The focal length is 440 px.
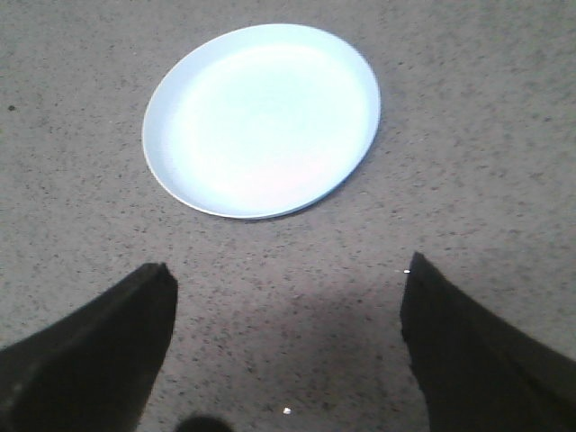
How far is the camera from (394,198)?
303 millimetres

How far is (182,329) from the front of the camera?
285 millimetres

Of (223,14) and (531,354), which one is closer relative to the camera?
(531,354)

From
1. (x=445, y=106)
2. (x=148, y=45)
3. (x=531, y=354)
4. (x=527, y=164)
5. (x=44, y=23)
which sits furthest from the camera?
(x=44, y=23)

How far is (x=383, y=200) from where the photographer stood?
30.4cm

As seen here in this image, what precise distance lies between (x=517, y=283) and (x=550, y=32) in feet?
0.689

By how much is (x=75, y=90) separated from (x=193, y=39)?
0.122 meters

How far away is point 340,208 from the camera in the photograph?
1.008ft

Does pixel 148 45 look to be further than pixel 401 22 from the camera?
Yes

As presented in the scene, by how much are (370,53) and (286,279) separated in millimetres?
207

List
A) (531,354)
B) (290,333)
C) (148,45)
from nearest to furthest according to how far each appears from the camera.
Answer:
(531,354) < (290,333) < (148,45)

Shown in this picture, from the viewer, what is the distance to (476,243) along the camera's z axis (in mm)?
277

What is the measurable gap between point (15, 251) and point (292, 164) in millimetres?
221

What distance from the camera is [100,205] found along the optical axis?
34.7 cm

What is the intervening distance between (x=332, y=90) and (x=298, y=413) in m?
0.237

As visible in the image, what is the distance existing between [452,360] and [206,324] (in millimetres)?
218

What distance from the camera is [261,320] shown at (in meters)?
0.278

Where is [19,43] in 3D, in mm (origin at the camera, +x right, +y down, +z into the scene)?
(-287, -162, 473)

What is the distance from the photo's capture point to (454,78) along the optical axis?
344 mm

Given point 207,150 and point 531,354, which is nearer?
point 531,354

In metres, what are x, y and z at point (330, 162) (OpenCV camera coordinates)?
(0.031, -0.025, 0.324)

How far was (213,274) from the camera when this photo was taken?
0.300 m

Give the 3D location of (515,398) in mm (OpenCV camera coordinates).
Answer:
(35, 31, 69)
